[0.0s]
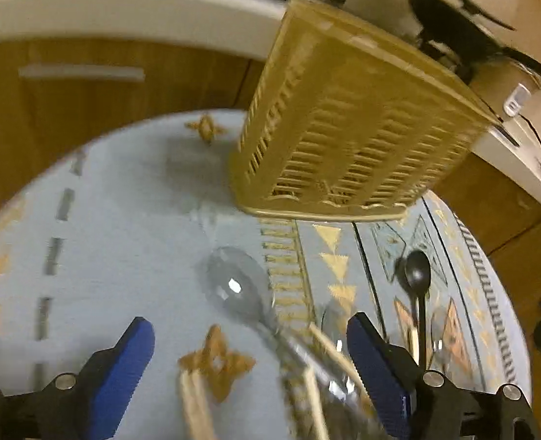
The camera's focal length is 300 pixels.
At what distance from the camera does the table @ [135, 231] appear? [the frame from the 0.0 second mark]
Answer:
Around 6.7 inches.
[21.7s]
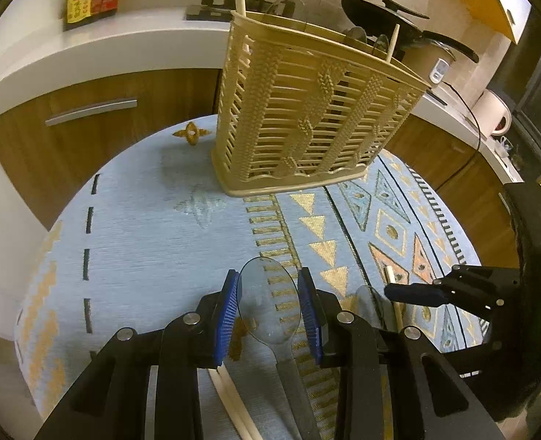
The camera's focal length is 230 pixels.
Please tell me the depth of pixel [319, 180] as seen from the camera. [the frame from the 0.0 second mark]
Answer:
Around 8.4 inches.
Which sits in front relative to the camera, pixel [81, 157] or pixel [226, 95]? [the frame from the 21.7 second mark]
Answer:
Pixel [226, 95].
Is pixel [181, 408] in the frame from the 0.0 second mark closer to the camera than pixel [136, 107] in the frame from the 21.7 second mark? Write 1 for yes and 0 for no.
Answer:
1
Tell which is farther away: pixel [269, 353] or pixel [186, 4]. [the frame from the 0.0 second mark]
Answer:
Pixel [186, 4].
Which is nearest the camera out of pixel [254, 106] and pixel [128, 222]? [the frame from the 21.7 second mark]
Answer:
Pixel [254, 106].
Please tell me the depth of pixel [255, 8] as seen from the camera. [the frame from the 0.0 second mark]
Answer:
Around 8.6 inches.
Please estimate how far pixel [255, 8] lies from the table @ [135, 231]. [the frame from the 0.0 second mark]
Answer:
Around 8.4 inches.
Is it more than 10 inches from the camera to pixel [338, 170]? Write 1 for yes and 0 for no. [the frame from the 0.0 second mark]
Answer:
0
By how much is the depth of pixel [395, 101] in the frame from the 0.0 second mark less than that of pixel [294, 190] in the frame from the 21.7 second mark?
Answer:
2.2 inches.
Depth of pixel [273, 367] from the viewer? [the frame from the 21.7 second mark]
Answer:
Around 5.1 inches.
